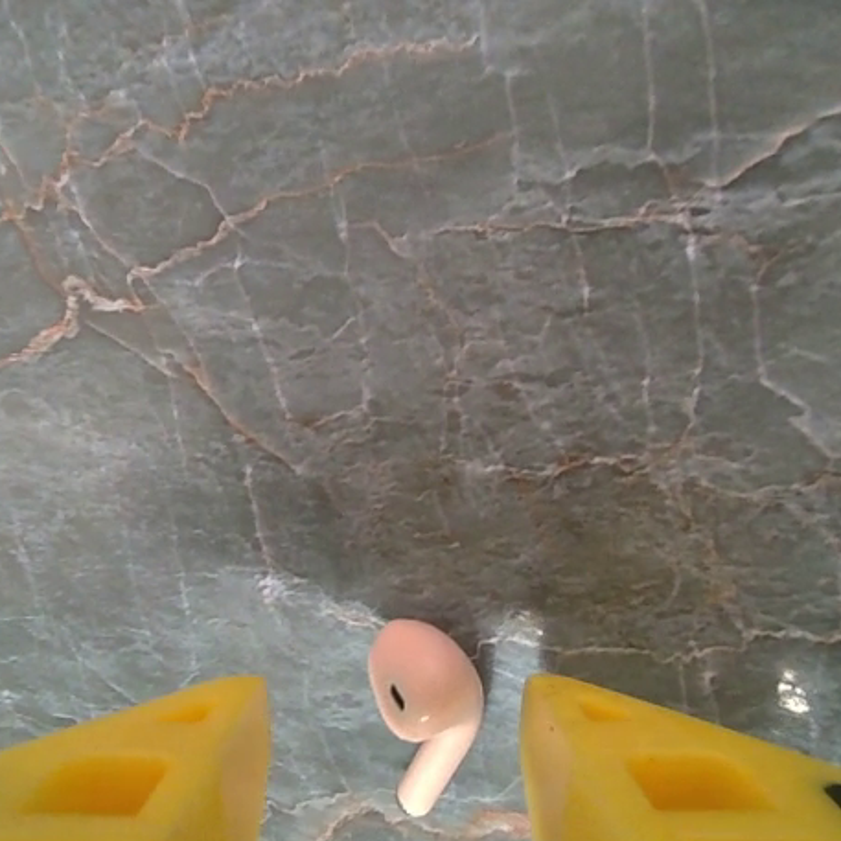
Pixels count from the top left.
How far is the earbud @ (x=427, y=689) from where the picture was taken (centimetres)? ~9.8 cm
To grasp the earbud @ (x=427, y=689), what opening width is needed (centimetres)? ~1.4 cm
